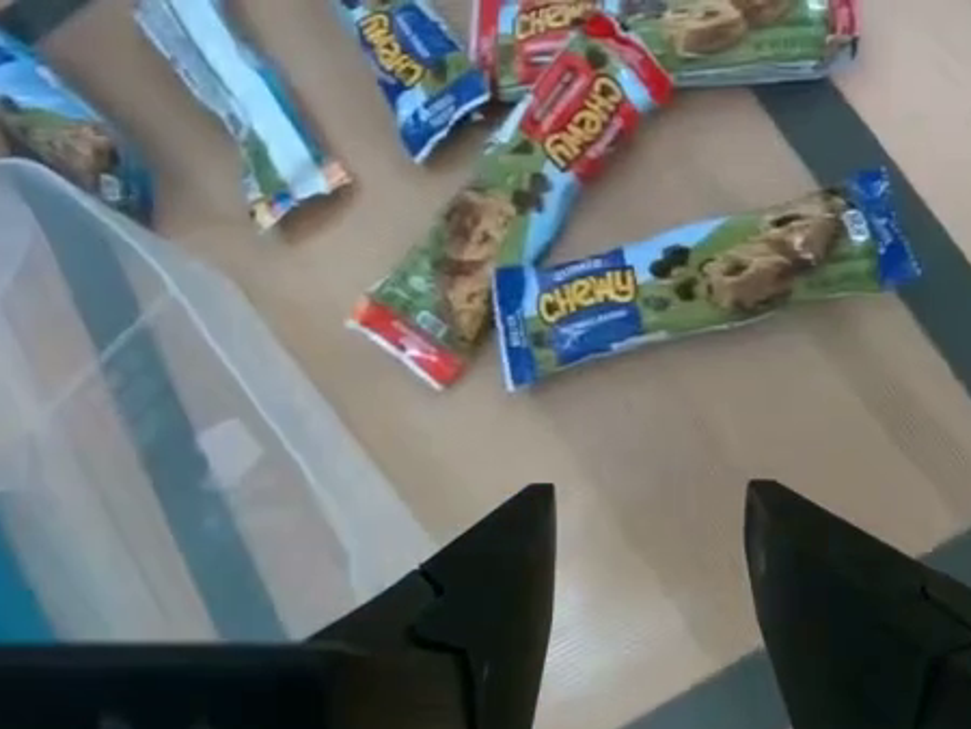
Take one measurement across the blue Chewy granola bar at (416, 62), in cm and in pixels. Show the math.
Actual size: about 3.1 cm
Endpoints: (381, 80), (457, 43)
Apparent size = sqrt((457 - 381)^2 + (80 - 43)^2) = 85 px
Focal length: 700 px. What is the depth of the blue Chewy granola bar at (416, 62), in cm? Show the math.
Distance from the camera = focal length * actual size / apparent size = 700 * 3.1 / 85 = 25.5 cm
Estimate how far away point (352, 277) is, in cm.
27.2
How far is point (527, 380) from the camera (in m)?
0.242
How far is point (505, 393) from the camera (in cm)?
25.5
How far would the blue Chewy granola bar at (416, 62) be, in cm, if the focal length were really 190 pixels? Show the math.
Distance from the camera = focal length * actual size / apparent size = 190 * 3.1 / 85 = 6.9 cm
